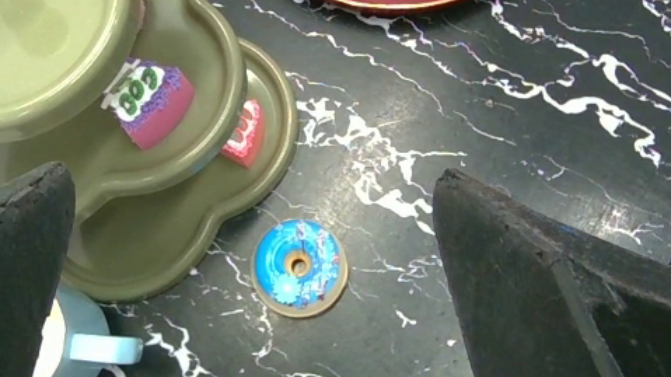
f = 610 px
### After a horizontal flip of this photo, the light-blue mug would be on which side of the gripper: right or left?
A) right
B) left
A

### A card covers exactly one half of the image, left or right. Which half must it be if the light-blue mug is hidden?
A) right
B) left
B

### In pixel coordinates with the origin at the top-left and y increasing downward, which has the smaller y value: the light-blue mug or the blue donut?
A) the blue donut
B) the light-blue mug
A

